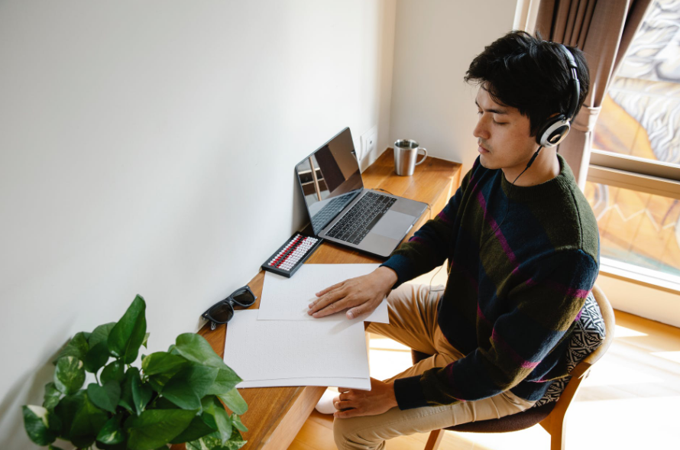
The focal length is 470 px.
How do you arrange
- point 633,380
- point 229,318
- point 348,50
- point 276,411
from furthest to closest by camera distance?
point 633,380 → point 348,50 → point 229,318 → point 276,411

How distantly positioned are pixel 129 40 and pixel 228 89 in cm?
29

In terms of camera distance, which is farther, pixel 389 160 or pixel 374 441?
pixel 389 160

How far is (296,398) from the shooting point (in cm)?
102

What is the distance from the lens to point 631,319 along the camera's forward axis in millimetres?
2178

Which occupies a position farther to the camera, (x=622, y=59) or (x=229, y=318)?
(x=622, y=59)

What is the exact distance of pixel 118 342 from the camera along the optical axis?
2.47ft

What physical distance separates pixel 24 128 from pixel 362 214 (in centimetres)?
112

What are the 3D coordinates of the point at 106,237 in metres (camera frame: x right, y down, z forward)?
(-0.42, 0.02, 0.85)

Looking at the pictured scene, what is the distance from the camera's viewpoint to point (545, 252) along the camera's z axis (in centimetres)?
102

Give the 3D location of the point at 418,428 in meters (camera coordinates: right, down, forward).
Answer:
(0.20, 0.53, 1.21)

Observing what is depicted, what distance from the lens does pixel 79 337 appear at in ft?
2.53

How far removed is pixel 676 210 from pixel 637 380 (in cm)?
80

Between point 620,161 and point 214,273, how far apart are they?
1.84m

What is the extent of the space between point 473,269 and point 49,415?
1018mm

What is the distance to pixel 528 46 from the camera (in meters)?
1.02

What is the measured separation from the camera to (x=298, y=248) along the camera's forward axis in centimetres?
145

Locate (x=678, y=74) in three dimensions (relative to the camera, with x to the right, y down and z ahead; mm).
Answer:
(1376, -611, 1906)

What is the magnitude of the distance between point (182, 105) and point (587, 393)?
6.04 feet

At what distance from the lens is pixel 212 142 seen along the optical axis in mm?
1056

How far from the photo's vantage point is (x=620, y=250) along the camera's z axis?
2.33 metres

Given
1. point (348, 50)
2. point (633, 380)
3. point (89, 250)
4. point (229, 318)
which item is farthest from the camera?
point (633, 380)

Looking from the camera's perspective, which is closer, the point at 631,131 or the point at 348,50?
the point at 348,50
